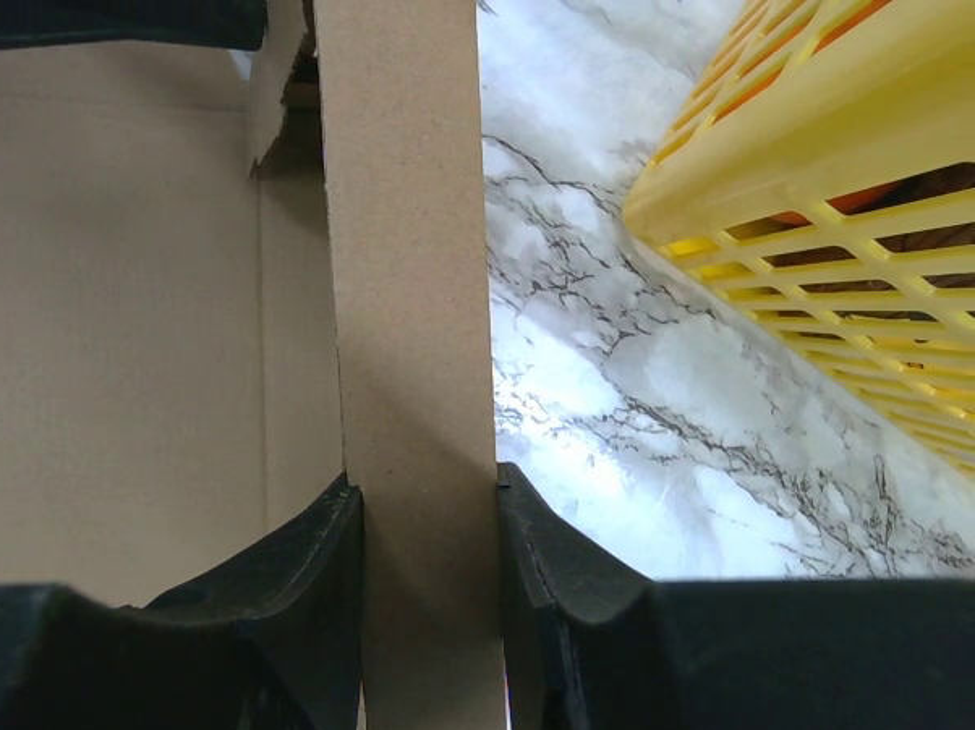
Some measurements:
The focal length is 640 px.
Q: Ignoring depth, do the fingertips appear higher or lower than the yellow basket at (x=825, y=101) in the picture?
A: lower
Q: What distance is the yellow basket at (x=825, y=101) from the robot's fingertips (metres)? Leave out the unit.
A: 0.110
